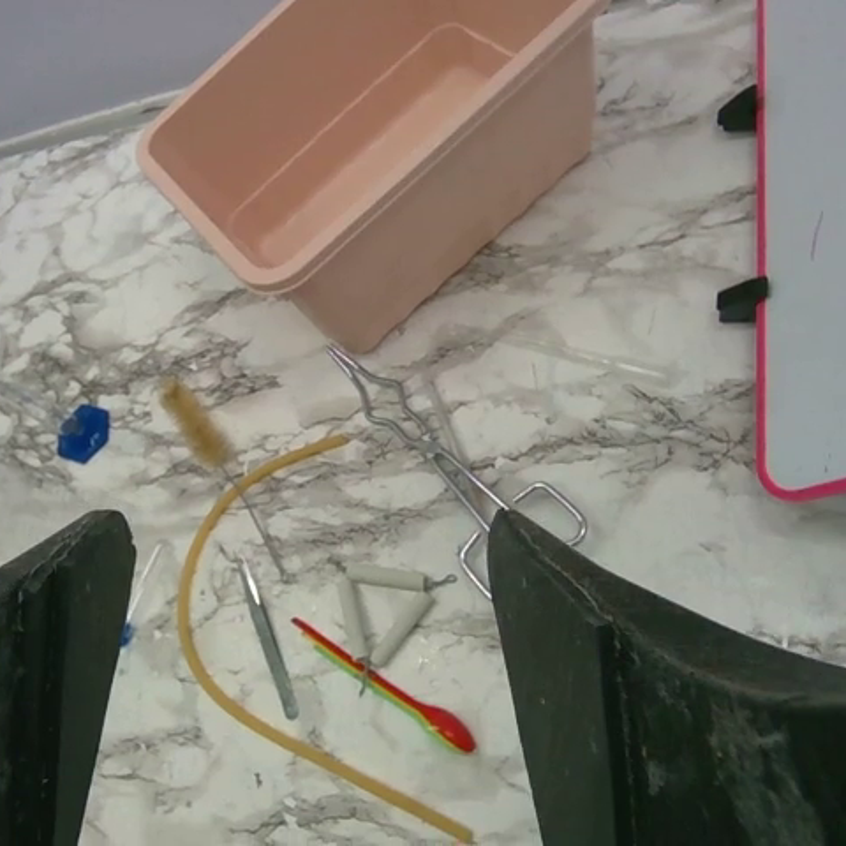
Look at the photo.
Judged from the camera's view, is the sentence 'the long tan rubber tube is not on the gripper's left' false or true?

False

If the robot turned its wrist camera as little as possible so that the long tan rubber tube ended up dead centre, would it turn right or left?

Left

